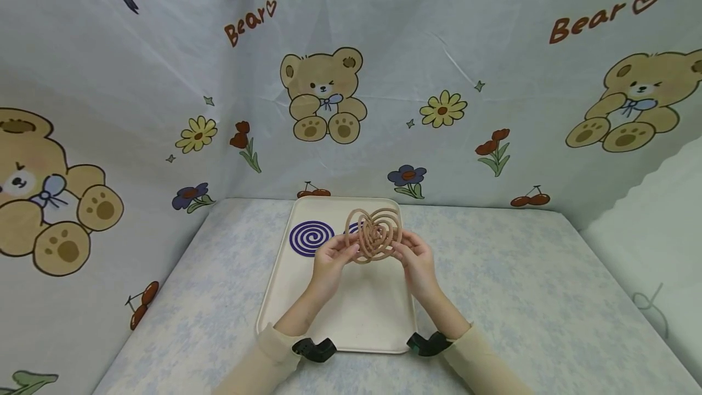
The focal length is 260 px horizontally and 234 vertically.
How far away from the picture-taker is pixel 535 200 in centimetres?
73.4

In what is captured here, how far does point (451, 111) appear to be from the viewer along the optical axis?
0.52 m

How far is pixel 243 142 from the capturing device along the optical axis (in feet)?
2.16

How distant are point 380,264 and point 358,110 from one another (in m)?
0.39

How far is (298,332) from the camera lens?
41.0cm

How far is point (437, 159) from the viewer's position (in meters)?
0.63

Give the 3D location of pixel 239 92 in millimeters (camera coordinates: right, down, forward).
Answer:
(-243, -262, 580)

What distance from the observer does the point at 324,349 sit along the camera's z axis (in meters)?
0.41

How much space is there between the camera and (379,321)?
50.0 centimetres

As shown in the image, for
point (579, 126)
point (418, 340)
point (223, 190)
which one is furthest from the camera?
point (223, 190)

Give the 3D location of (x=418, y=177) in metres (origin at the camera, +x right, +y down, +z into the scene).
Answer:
(0.185, -0.059, 0.680)

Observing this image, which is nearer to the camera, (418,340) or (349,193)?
(418,340)

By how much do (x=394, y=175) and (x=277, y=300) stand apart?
430 millimetres

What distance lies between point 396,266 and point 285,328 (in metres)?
0.29

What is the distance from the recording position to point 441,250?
0.64 metres

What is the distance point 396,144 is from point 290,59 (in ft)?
0.96

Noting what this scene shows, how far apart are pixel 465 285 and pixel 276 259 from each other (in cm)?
43.3

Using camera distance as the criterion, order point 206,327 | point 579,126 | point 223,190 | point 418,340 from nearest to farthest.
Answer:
point 418,340 → point 206,327 → point 579,126 → point 223,190

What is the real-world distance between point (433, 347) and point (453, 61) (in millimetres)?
538

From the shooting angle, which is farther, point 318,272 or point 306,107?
point 306,107

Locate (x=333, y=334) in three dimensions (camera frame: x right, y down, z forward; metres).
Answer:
(-0.028, 0.284, 0.481)

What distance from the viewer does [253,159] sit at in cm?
65.7
